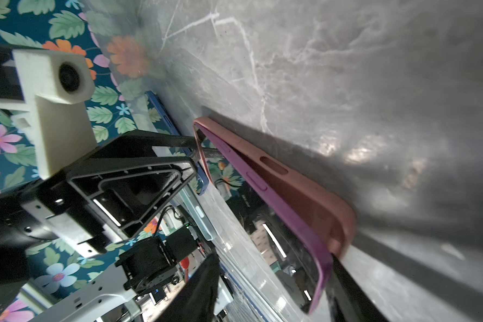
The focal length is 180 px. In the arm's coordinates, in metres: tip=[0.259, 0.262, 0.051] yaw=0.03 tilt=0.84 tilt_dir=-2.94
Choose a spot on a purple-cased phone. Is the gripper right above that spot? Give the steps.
Purple-cased phone: at (286, 217)
Where the gripper would land: (276, 252)
Offset right in the image ≈ 0.002 m
Offset up in the image ≈ 0.025 m
Image right, in the arm's axes = (cos(yaw), sin(yaw)) = (cos(0.03), sin(0.03)) = (1.000, 0.030)
Image up, in the arm's axes = (-sin(yaw), cos(yaw)) = (-0.030, 1.000)
Move = offset right × image right + offset up × image up = 0.002 × (1.000, 0.030) + 0.025 × (-0.030, 1.000) = (0.001, 0.025) m
New position = tip + move = (0.259, 0.262) + (0.001, 0.025) = (0.260, 0.287) m
Distance to move = √(0.001² + 0.025²) = 0.025 m
Lined up (within 0.02 m)? 0.025 ≥ 0.02, so no
